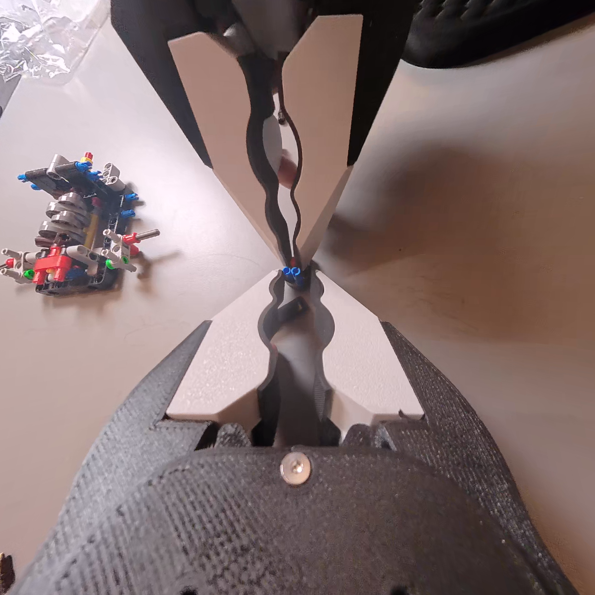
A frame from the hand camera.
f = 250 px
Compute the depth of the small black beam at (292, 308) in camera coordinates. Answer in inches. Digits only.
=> 5.9
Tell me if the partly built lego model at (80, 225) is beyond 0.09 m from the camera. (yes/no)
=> Yes
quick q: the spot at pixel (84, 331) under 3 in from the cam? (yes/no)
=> No
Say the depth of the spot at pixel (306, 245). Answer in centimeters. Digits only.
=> 13.1
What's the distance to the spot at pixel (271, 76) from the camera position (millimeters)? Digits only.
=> 115
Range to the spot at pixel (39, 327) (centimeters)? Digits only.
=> 18.1
